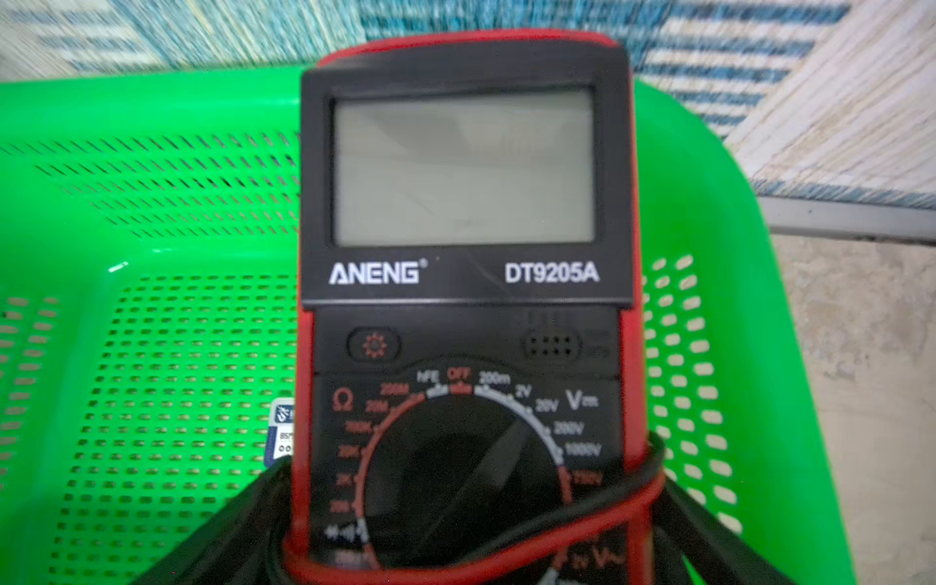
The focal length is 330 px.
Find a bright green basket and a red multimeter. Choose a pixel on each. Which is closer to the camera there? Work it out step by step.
Bright green basket: at (151, 171), depth ≈ 16.4 cm
Red multimeter: at (473, 403), depth ≈ 7.8 cm
Depths: 7.8 < 16.4
Closer: red multimeter
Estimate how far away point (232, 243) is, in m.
0.211
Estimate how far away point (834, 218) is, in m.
0.223
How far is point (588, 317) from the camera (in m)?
0.081
